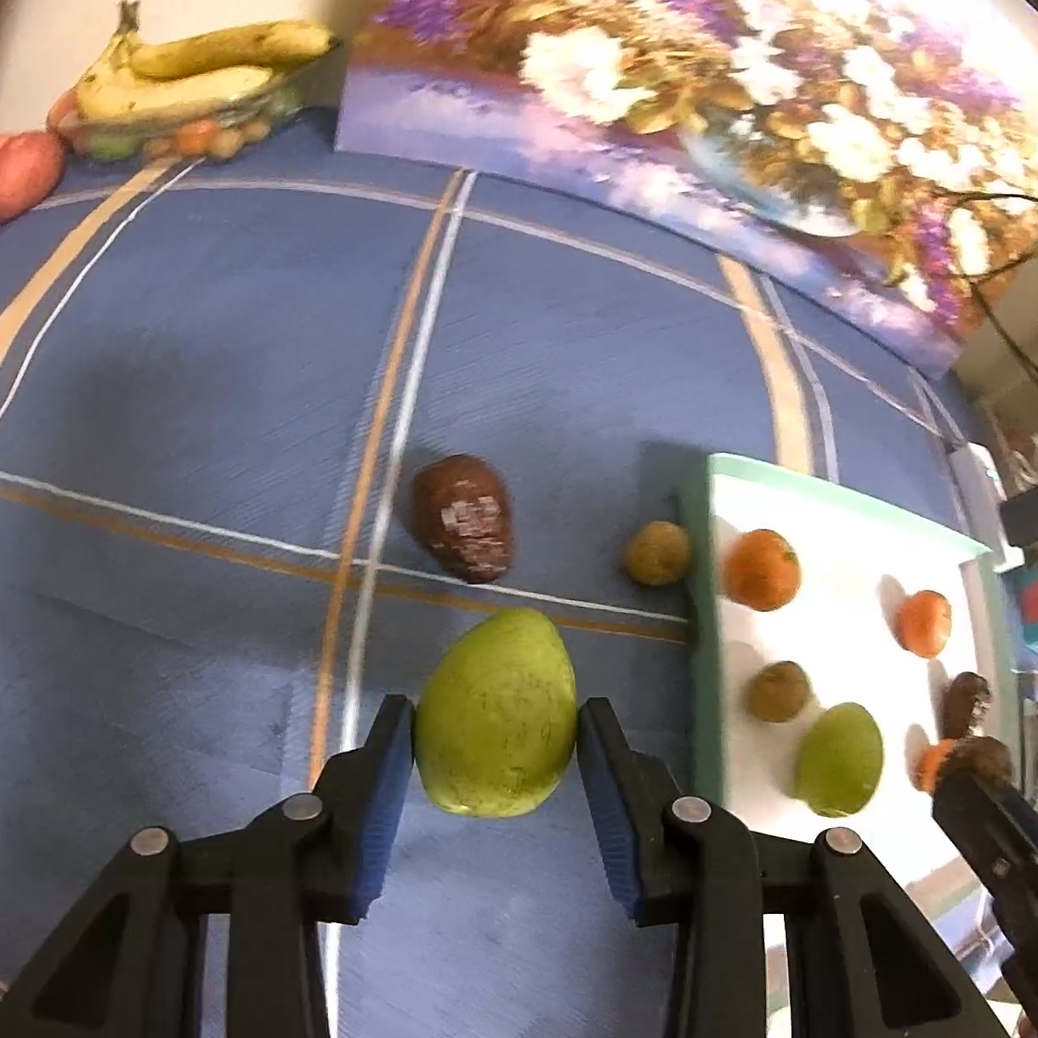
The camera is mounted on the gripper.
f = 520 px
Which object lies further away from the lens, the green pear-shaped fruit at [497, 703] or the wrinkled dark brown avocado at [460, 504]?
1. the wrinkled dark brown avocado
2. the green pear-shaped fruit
1
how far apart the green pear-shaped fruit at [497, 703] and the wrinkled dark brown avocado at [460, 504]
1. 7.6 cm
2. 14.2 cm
1
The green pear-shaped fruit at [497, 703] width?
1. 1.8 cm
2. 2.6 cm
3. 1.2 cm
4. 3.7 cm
4
